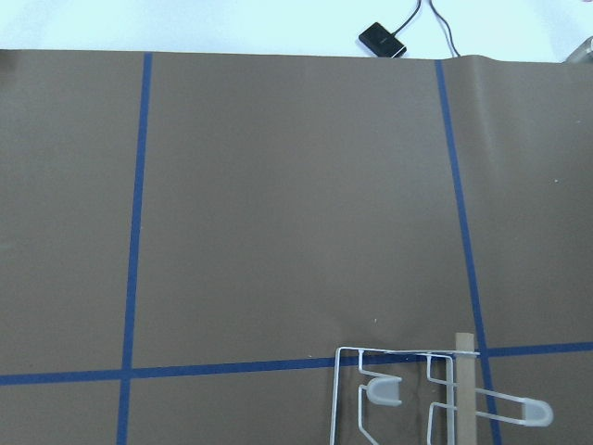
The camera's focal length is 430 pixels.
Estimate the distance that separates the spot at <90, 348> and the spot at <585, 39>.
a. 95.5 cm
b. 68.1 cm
a.
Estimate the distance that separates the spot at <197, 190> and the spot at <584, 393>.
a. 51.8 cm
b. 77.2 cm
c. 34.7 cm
a.
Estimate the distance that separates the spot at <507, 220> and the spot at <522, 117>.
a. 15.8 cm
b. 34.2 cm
a.
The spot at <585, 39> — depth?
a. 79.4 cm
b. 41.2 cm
a.
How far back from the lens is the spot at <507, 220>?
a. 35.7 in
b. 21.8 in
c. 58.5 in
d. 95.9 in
b.
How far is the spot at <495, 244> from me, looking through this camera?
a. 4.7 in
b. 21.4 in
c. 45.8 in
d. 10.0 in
b.
